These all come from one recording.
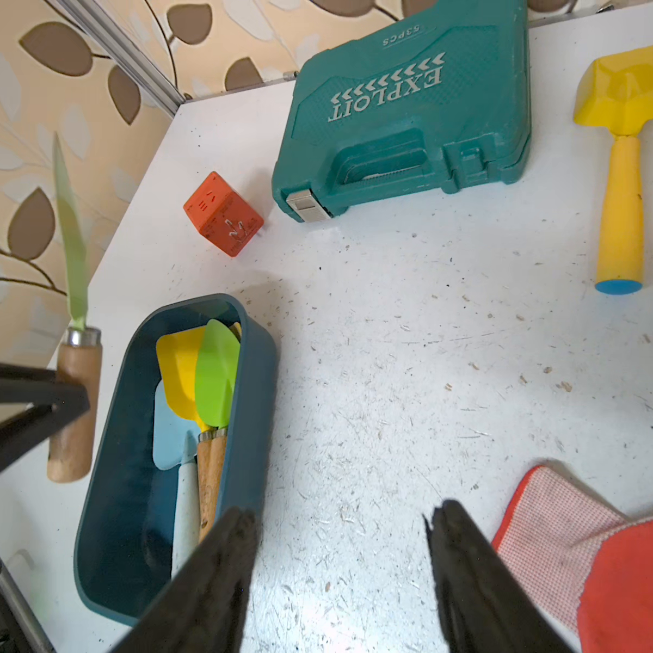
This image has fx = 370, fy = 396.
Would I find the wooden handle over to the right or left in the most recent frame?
right
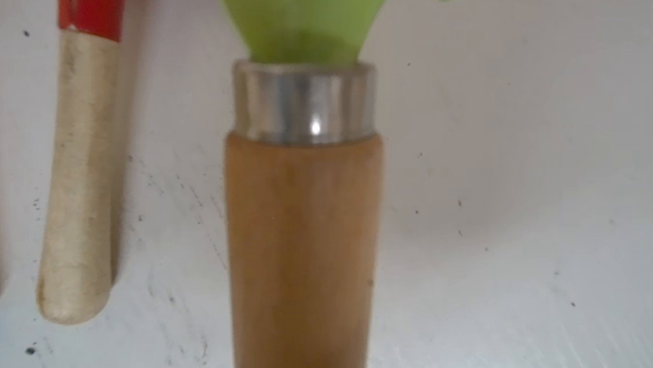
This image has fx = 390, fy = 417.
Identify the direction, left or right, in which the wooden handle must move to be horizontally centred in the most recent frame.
right
